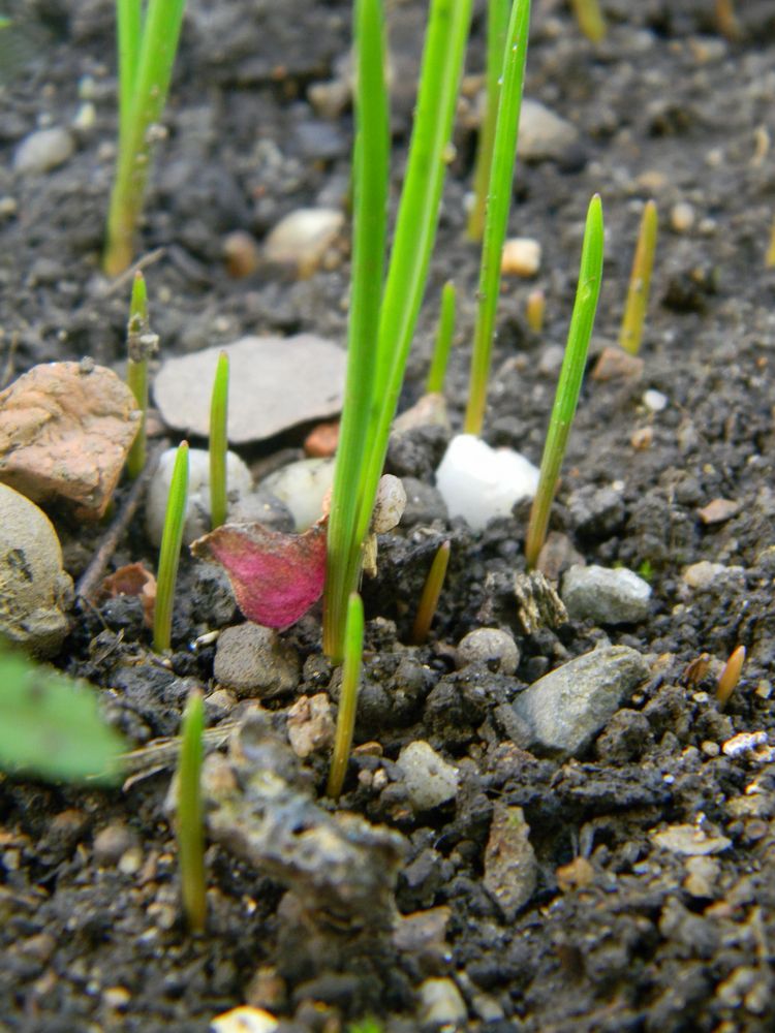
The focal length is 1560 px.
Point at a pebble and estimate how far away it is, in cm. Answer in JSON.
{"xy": [254, 385], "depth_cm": 24.3}
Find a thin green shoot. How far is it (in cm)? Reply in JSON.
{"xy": [568, 380], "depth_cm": 19.8}
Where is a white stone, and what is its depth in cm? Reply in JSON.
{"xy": [194, 492], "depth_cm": 22.1}
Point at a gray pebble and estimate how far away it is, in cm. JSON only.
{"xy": [579, 698], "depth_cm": 19.3}
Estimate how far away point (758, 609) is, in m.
0.20
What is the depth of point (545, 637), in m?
0.21
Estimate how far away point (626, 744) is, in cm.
19.0
